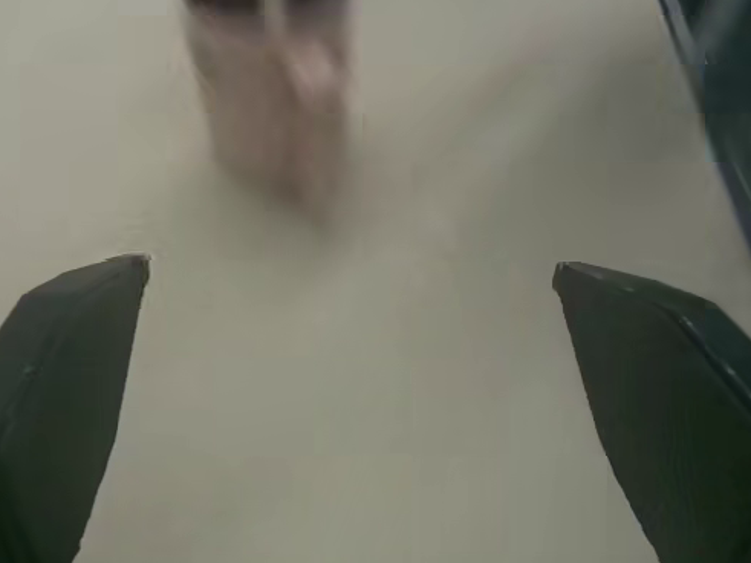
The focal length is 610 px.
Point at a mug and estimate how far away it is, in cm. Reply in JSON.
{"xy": [269, 68], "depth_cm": 26.8}
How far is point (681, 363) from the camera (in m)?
0.070
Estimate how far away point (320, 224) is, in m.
0.294
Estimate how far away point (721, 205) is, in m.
0.291
